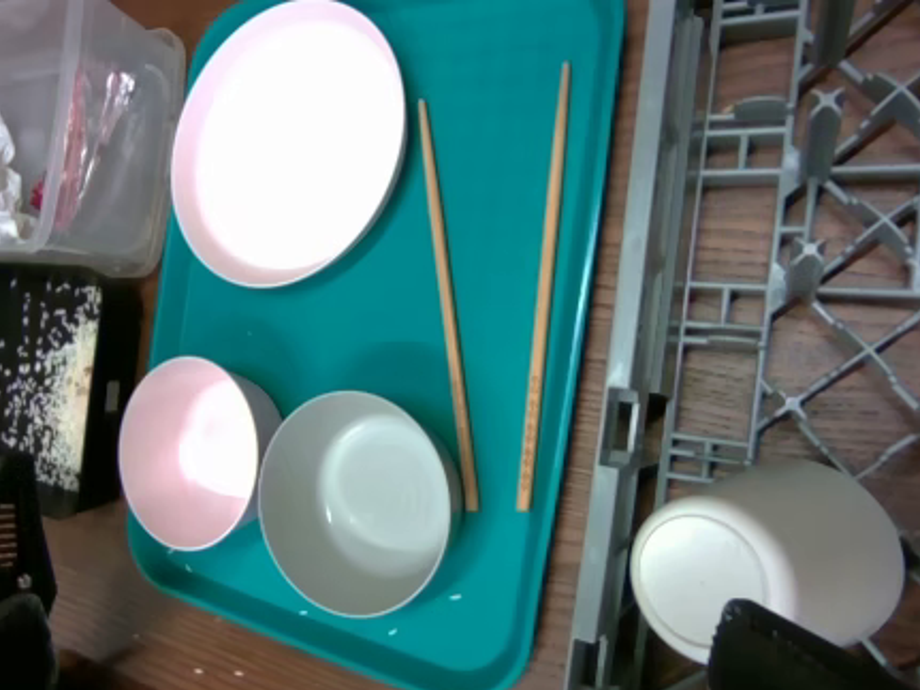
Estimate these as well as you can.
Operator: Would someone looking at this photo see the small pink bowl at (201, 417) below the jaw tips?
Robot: No.
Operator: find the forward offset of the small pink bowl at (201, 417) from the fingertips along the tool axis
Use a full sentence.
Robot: In the gripper's forward direction, the gap from the tips to the small pink bowl at (201, 417) measures 35.2 centimeters.
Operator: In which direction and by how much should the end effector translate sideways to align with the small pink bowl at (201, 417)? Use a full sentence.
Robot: To line the gripper up with the small pink bowl at (201, 417), it needs to move 12.4 centimeters to the left.
